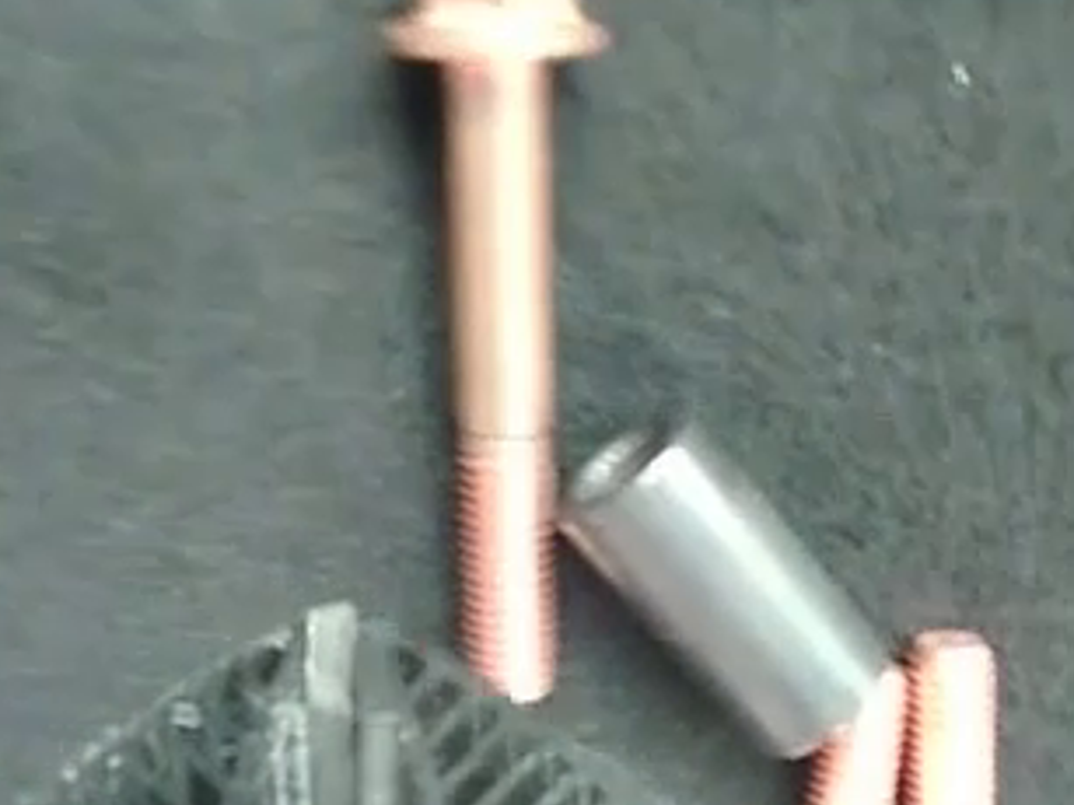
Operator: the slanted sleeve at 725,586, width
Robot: approximately 0.017 m
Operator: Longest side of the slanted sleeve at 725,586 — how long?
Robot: approximately 0.036 m
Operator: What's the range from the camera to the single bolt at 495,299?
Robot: approximately 0.148 m
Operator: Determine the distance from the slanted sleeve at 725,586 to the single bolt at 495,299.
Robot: approximately 0.035 m
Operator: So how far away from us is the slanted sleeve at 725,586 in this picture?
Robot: approximately 0.150 m
